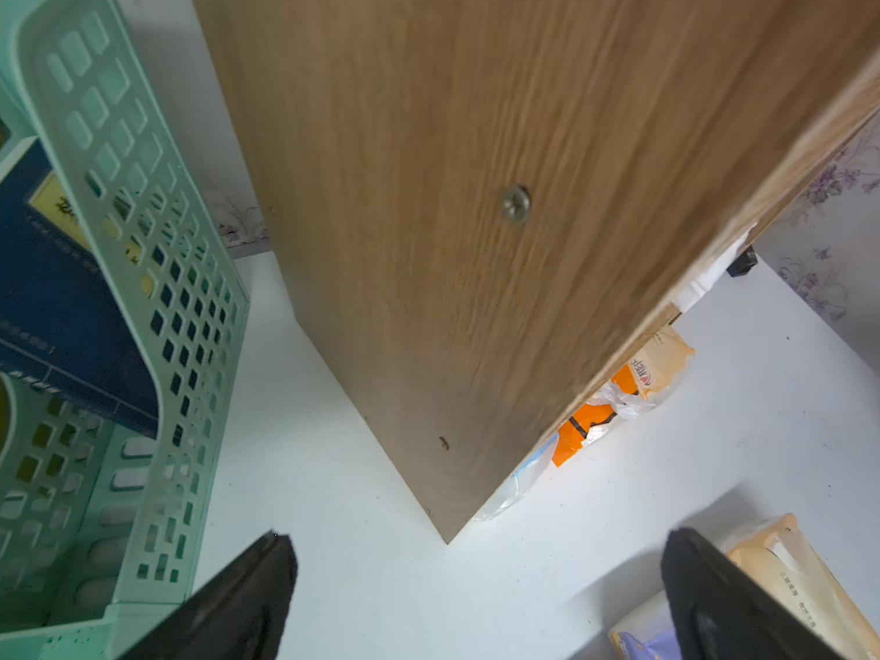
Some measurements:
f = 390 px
<question>The dark blue cover at (x=20, y=296), left or right of the fingertips, and how much, in millimeters? No need to be exact.</question>
<answer>266 to the left</answer>
<question>Tell me how far into the scene the dark blue cover at (x=20, y=296) sits, measured from the camera. Measure in millimeters. No need to be exact. Number only.</question>
<answer>224</answer>
